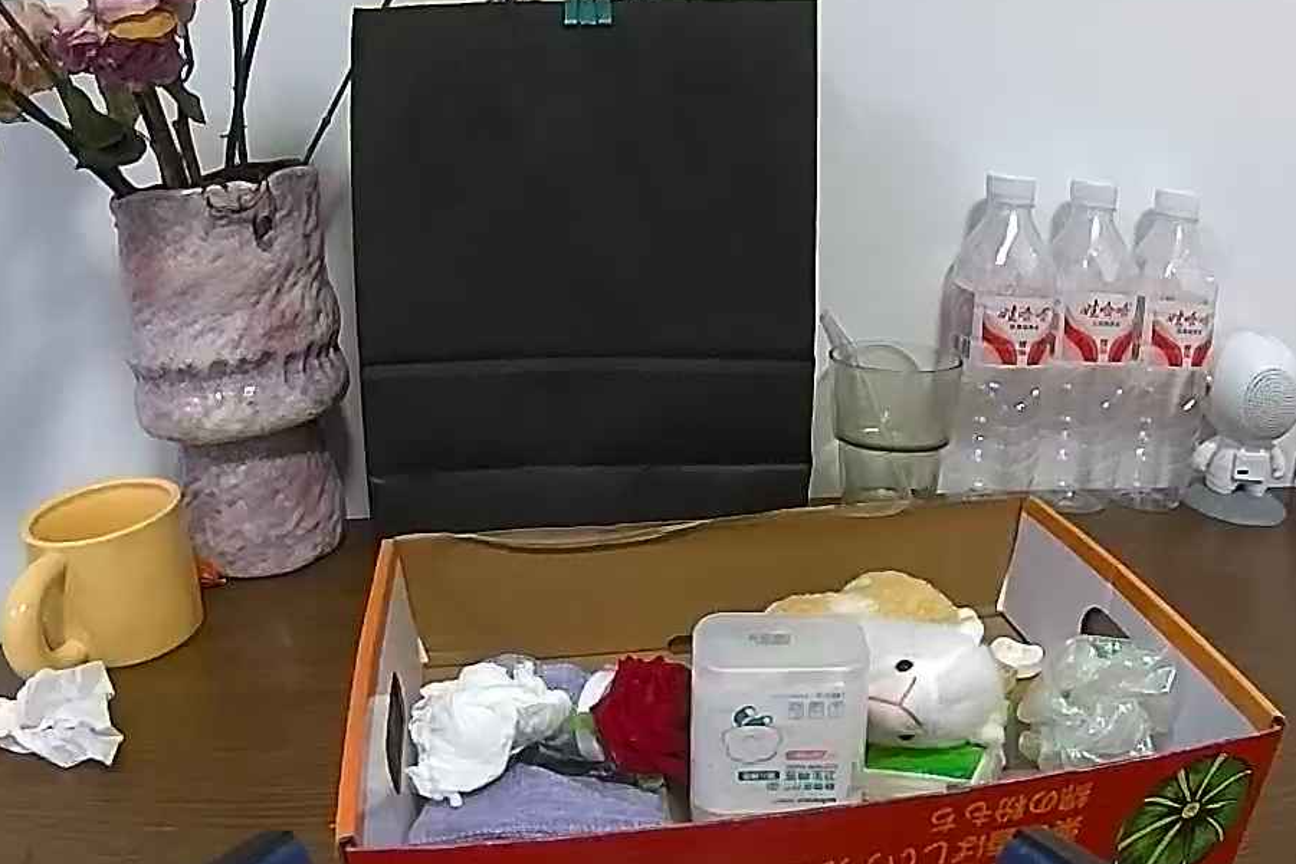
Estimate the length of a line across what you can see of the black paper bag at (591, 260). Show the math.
True size: about 25.3 cm
Edge pixels: (354, 264), (817, 257)
Size in pixels = sqrt((817 - 354)^2 + (264 - 257)^2) = 463 px
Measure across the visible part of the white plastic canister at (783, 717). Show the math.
True size: about 6.3 cm
Edge pixels: (691, 716), (867, 718)
Size in pixels = sqrt((867 - 691)^2 + (718 - 716)^2) = 176 px
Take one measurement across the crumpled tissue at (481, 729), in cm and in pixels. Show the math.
True size: about 4.3 cm
Edge pixels: (445, 681), (509, 766)
Size in pixels = sqrt((509 - 445)^2 + (766 - 681)^2) = 106 px
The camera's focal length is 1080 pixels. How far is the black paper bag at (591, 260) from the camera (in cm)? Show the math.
Distance from the camera = focal length * true size / size in pixels = 1080 * 25.3 / 463 = 59.0 cm
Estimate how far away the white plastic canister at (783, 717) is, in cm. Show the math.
Distance from the camera = focal length * true size / size in pixels = 1080 * 6.3 / 176 = 38.7 cm
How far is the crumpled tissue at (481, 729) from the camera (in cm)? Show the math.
Distance from the camera = focal length * true size / size in pixels = 1080 * 4.3 / 106 = 43.8 cm
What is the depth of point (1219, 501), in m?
0.710
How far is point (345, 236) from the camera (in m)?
0.641
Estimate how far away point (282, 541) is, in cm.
62.8
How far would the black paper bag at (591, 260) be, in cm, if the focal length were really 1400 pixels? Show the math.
Distance from the camera = focal length * true size / size in pixels = 1400 * 25.3 / 463 = 76.5 cm
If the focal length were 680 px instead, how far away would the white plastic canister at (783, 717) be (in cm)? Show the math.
Distance from the camera = focal length * true size / size in pixels = 680 * 6.3 / 176 = 24.3 cm
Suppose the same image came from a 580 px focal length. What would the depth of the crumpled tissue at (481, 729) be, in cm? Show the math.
Distance from the camera = focal length * true size / size in pixels = 580 * 4.3 / 106 = 23.5 cm
